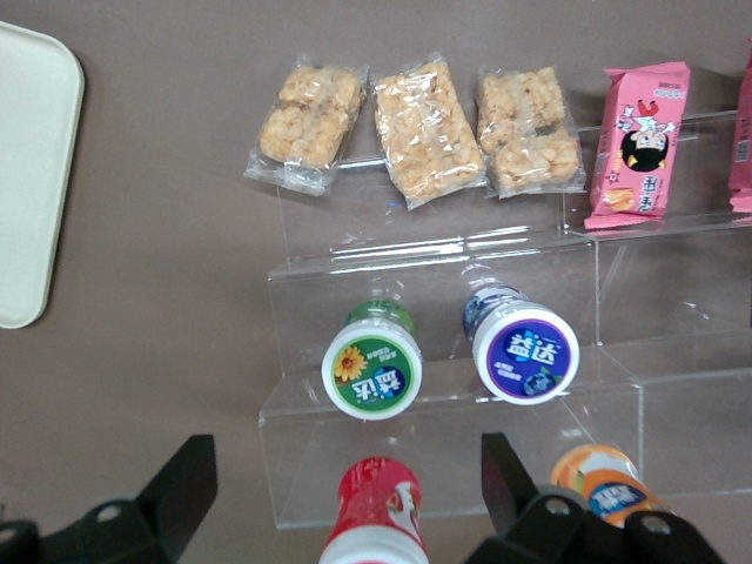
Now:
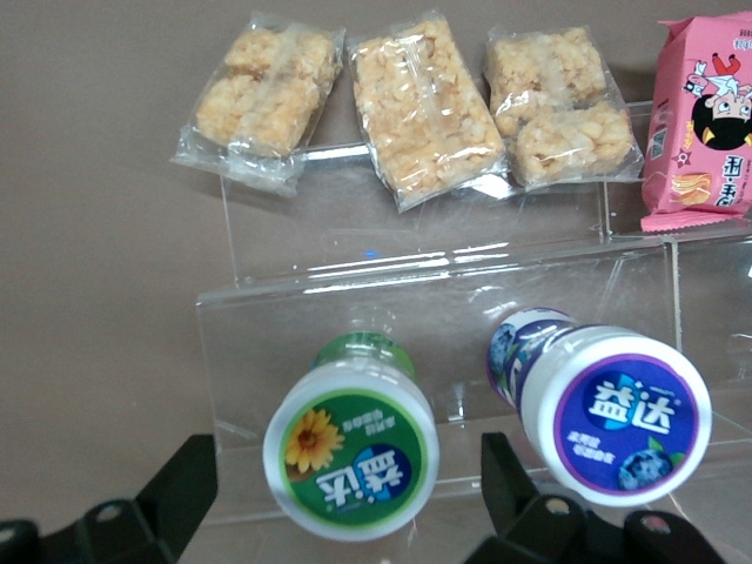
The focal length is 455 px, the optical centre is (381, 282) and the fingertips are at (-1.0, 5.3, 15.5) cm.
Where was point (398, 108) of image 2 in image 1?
[408, 132]
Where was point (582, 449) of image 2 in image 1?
[502, 372]
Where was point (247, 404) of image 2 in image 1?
[301, 346]
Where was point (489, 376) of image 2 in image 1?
[463, 330]
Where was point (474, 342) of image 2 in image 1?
[456, 307]
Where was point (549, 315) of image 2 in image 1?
[502, 291]
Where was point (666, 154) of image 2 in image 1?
[602, 173]
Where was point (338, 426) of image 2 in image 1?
[364, 356]
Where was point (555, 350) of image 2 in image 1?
[491, 316]
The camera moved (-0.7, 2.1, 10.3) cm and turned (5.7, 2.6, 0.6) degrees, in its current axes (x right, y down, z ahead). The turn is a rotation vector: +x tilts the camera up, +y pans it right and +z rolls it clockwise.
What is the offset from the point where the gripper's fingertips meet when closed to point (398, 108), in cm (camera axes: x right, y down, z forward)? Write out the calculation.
Match in image 1: (408, 132)
Lens distortion: small
Without the rotation = (408, 132) rotated by (-5.7, -2.6, -0.6) degrees = (386, 181)
Disparity in y = 181 - 108 = 73 px
Pixels from centre = 181 - 282 = -101 px
Depth = (focal length * move down - pixels from centre * move ahead) / disparity = (455 * 2.1 - (-101) * 10.3) / 73 = (955.5 - (-1040.3)) / 73 = 1995.8 / 73 = 27.3 cm
Right of the camera = (x - centre x) * depth / focal length = (398 - 381) * 27.3 / 455 = 1.0 cm
Down from the camera = (y - centre y) * depth / focal length = (108 - 282) * 27.3 / 455 = -10.4 cm
From the fingertips = (right, down, depth) - fingertips = (1.0, -10.4, 27.3) - (-1.0, 5.3, 15.5) = (2.0, -15.7, 11.8) cm
Between the fingers? no
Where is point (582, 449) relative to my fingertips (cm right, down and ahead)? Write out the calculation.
Match in image 1: (502, 372)
Lens distortion: small
Without the rotation = (502, 372) rotated by (-5.7, -2.6, -0.6) degrees = (484, 418)
Disparity in x = 484 - 582 = -98 px
Pixels from centre = 484 - 381 = 103 px
Depth = (focal length * move right - pixels from centre * move ahead) / disparity = (455 * (-0.7) - 103 * 10.3) / (-98) = (-318.5 - 1060.9) / (-98) = -1379.4 / (-98) = 14.1 cm
Right of the camera = (x - centre x) * depth / focal length = (582 - 381) * 14.1 / 455 = 6.2 cm
Down from the camera = (y - centre y) * depth / focal length = (449 - 282) * 14.1 / 455 = 5.2 cm
From the fingertips = (right, down, depth) - fingertips = (6.2, 5.2, 14.1) - (-1.0, 5.3, 15.5) = (7.2, -0.1, -1.4) cm
Between the fingers? no
